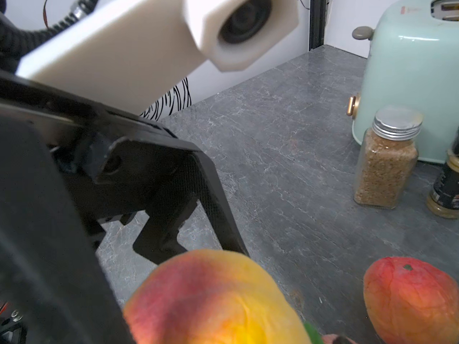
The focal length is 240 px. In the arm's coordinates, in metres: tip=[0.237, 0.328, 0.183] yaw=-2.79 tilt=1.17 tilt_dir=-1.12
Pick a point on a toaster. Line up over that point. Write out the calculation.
Toaster: pixel (447, 67)
Spot straight below the gripper: (224, 324)
Gap right in the picture ~ 0.224 m
Gap up in the picture ~ 0.232 m
Picture right, in the arm's axes = (cos(yaw), sin(yaw)) = (cos(-2.79), sin(-2.79)) = (-0.939, -0.344)
Picture up, in the arm's axes = (-sin(yaw), cos(yaw)) = (0.344, -0.939)
Move = gap right * picture right + gap up * picture up = 0.224 * (-0.939, -0.344) + 0.232 * (0.344, -0.939) = (-0.131, -0.295) m
New position = tip + move = (0.237, 0.328) + (-0.131, -0.295) = (0.106, 0.033) m
Length of the move = sqrt((-0.131)**2 + (-0.295)**2) = 0.323 m
Already lined up (within 0.02 m)? 0.323 >= 0.02, so no
